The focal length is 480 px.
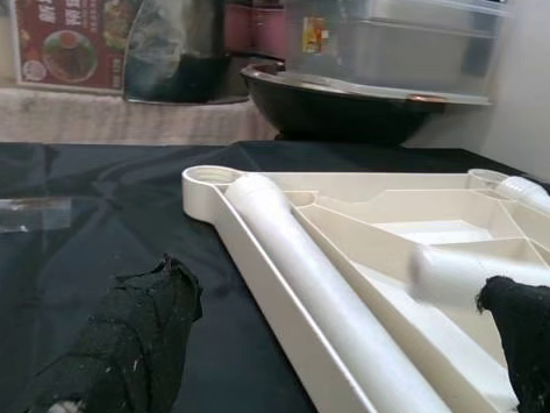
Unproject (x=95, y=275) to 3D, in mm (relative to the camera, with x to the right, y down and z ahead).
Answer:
(-109, 42, 296)

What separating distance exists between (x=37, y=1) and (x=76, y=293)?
29.51 inches

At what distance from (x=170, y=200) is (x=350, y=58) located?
0.387 metres

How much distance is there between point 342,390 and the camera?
0.195 meters

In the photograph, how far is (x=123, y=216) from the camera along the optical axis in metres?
0.381

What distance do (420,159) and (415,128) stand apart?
7.9 centimetres

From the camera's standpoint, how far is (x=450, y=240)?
0.408 meters

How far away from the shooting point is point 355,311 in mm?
232

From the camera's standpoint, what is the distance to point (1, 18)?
855 millimetres

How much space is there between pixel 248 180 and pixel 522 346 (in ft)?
0.982

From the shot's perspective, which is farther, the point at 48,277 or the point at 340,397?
the point at 48,277

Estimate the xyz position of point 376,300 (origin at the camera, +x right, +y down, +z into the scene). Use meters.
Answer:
(0.055, 0.051, 0.249)

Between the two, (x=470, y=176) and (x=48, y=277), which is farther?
(x=470, y=176)

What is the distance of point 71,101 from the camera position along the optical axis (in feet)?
2.902

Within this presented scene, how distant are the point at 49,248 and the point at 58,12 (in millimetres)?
682

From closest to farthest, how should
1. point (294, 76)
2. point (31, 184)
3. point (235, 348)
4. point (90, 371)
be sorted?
point (90, 371) → point (235, 348) → point (31, 184) → point (294, 76)

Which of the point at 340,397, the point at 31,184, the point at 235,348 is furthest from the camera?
the point at 31,184

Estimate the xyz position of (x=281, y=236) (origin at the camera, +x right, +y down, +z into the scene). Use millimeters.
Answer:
(5, 20, 305)

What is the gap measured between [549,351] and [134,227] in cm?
32.8

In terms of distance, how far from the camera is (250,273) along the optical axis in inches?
11.78

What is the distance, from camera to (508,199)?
1.513ft

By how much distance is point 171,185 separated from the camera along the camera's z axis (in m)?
0.466

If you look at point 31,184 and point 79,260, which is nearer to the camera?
point 79,260
